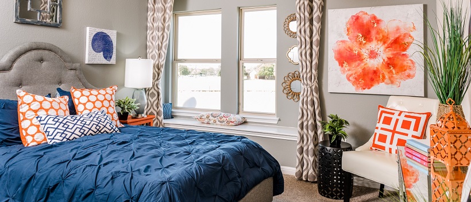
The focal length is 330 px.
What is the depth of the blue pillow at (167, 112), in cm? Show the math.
Edge pixels: (167, 103), (168, 119)
True span ≈ 23.1 cm
Apparent span = √((168 − 167)² + (119 − 103)²) = 16 px
Distance = focal length × true span ÷ apparent span = 330 × 23.1 ÷ 16 = 476.4 cm
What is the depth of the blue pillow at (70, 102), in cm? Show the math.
Edge pixels: (56, 88), (76, 113)
True span ≈ 30.0 cm
Apparent span = √((76 − 56)² + (113 − 88)²) = 32 px
Distance = focal length × true span ÷ apparent span = 330 × 30.0 ÷ 32 = 309.4 cm
